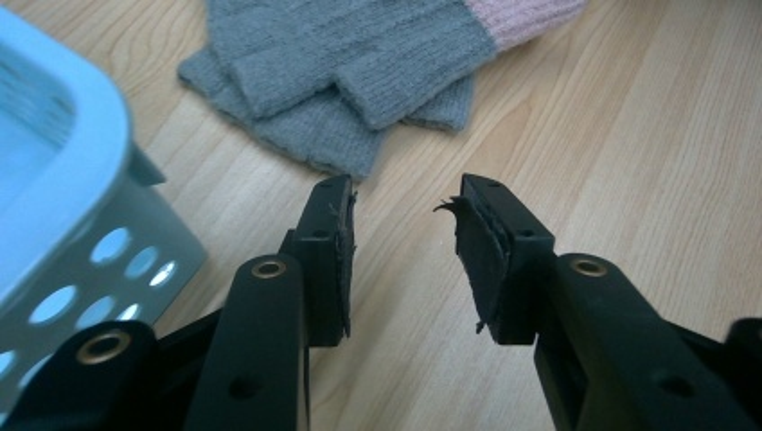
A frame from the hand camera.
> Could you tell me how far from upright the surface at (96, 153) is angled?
85 deg
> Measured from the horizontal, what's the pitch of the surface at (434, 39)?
11 deg
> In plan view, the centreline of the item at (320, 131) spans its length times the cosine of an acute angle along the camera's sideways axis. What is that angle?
26 deg
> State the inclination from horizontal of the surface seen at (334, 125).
7 deg
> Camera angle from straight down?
22 deg
